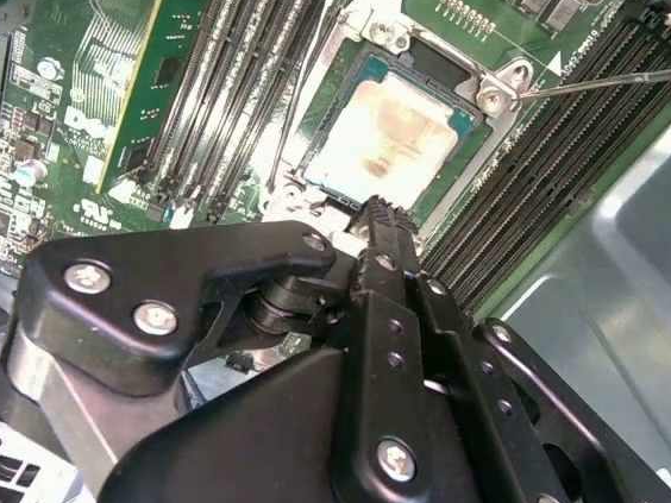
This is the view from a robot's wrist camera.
Give the depth of the cpu seen at (x=386, y=142) relative to the camera. (in meters) No need to be exact. Tell me briefly.
=> That's 0.18 m.
Looking at this photo, what's the depth of the case wall seen at (x=635, y=274)? (in meters) No need to be exact. Tell me briefly.
=> I'd estimate 0.17 m.
From this vantage point, how far off is the spot at (x=571, y=220)? (in meters) No need to be exact. Tell me briefly.
=> It's 0.20 m away.
